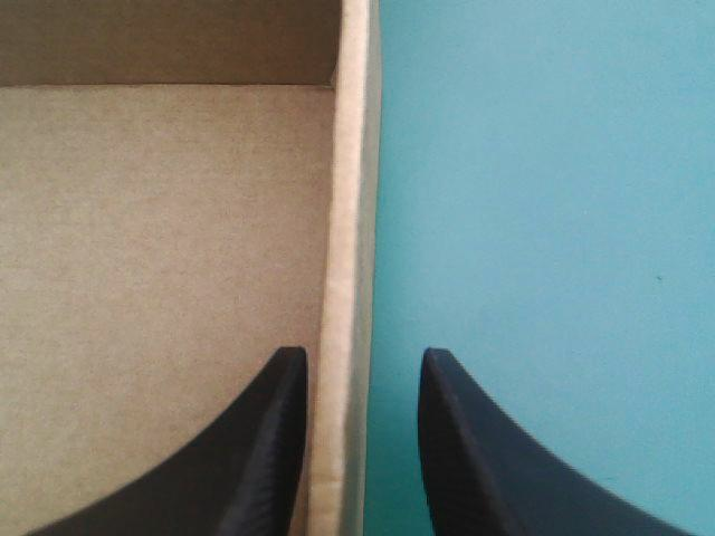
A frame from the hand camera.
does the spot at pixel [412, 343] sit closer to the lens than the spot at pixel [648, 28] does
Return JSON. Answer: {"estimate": true}
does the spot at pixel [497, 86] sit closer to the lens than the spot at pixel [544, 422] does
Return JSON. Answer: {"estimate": false}
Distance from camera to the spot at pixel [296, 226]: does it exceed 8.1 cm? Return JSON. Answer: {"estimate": true}
